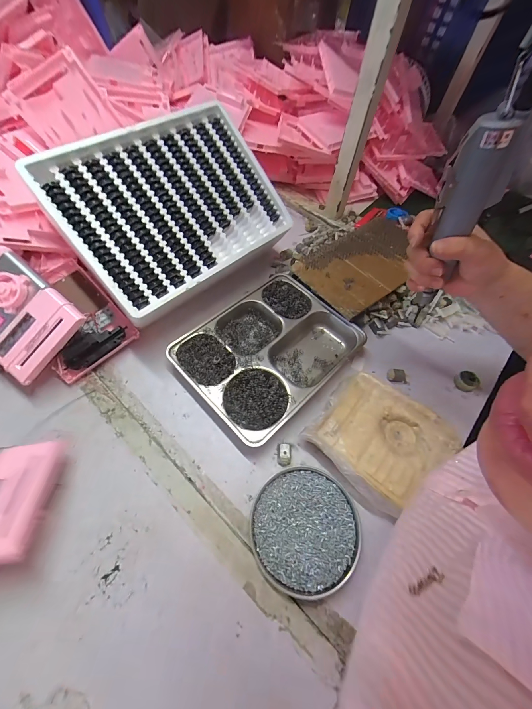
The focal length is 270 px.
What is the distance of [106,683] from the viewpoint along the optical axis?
10.86 inches

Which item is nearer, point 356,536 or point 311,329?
point 356,536

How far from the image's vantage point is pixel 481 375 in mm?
492

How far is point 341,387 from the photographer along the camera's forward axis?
44.3 cm

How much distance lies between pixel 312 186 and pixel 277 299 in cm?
42.4

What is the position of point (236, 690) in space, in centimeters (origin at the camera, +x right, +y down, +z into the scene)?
(-3.0, 33.8, 27.6)

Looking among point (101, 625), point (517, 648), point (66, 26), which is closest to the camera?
point (517, 648)

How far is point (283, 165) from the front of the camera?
72.5 cm

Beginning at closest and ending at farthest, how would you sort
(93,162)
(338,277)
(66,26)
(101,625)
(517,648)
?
(517,648)
(101,625)
(93,162)
(338,277)
(66,26)

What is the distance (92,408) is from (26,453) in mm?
92

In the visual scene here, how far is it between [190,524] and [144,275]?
0.357m

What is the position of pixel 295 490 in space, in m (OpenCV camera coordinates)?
(0.039, 0.182, 0.367)

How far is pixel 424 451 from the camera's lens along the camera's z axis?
0.392m

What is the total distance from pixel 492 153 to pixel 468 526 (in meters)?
0.306

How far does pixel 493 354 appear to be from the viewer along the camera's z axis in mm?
514

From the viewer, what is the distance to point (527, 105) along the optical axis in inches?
8.01

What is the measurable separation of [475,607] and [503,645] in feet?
0.058

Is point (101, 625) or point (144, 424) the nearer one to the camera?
point (101, 625)

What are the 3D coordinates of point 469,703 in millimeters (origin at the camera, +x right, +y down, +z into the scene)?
(97, 167, 131)

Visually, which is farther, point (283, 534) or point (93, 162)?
point (93, 162)

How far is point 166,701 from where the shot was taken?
269mm

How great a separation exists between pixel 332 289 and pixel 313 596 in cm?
44.8

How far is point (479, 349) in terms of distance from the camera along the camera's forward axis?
520 millimetres
